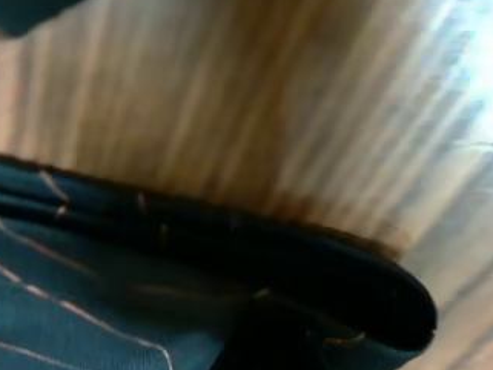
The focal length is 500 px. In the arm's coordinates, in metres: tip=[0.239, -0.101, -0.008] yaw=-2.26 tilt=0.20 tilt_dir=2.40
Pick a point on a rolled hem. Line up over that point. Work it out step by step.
Rolled hem: at (337, 284)
Going straight down, the gripper lands at: (268, 330)
Offset right in the picture ≈ 0.011 m
Offset up in the picture ≈ 0.016 m
Picture right, in the arm's axes = (cos(yaw), sin(yaw)) = (cos(-2.26), sin(-2.26)) = (-0.636, -0.772)
Picture up, in the arm's axes = (-sin(yaw), cos(yaw)) = (0.772, -0.636)
Move = offset right × picture right + offset up × picture up = 0.011 × (-0.636, -0.772) + 0.016 × (0.772, -0.636) = (0.005, -0.019) m
New position = tip + move = (0.239, -0.101) + (0.005, -0.019) = (0.244, -0.120) m
Length of the move = √(0.005² + (-0.019)²) = 0.01965 m
Lined up before moving (within 0.02 m)? 0.01965 < 0.02, so yes
